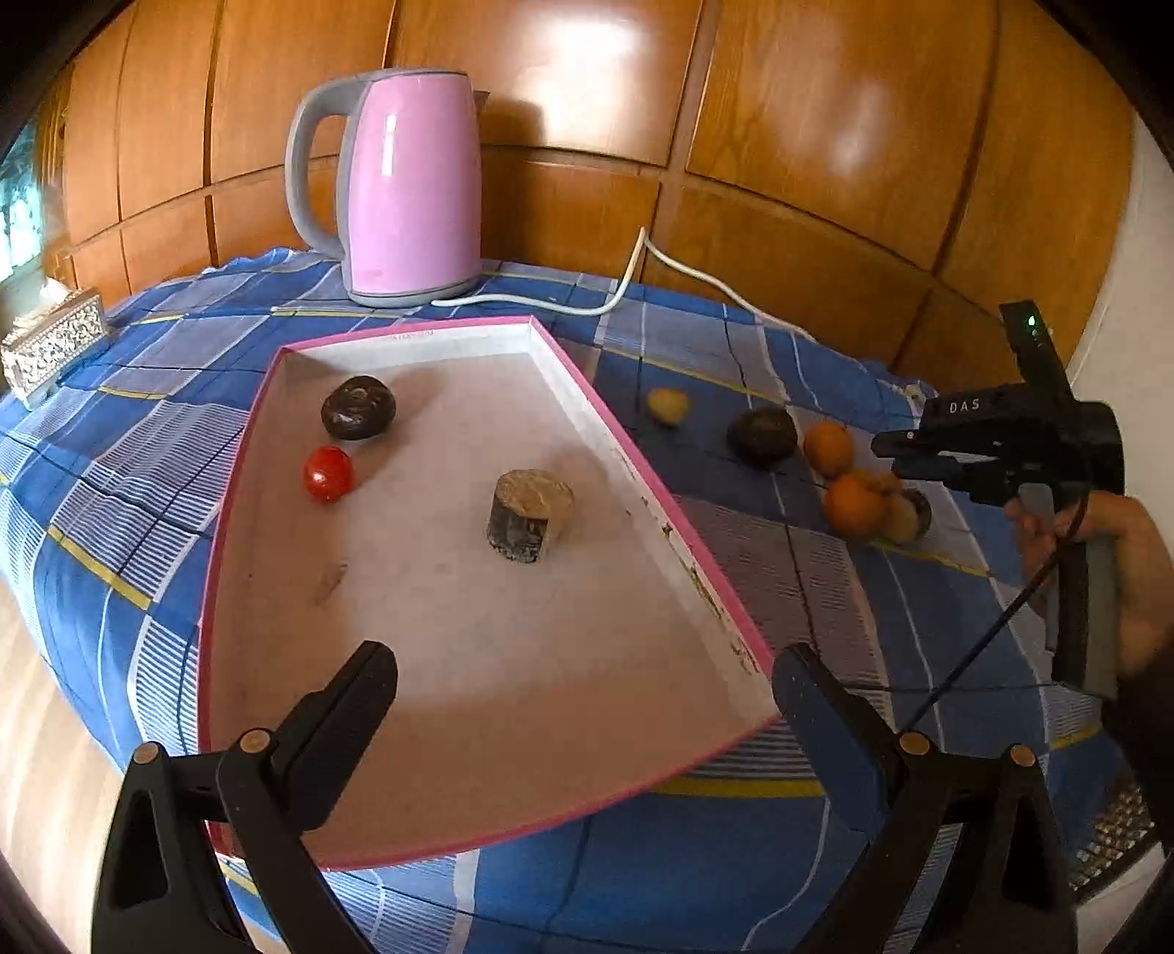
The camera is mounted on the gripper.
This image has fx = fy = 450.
1. Select the object that is smaller in real life: the dark fruit @ (x=357, y=408) or the tomato @ (x=328, y=472).
the tomato
2. The tomato @ (x=328, y=472) stays put; if you carried the pink-rimmed tray @ (x=660, y=507) there, would you move it right or left across the image?
left
3. In terms of the image's left and right, which way does the pink-rimmed tray @ (x=660, y=507) go to reach the dark fruit @ (x=357, y=408)?
left
4. Compared to the brown block @ (x=530, y=514), does the tomato @ (x=328, y=472) lie to the left or the right in this wrist-camera image?
left
5. Is the brown block @ (x=530, y=514) too wide for gripper fingers that max out at 1.8 cm? Return a boolean.
true
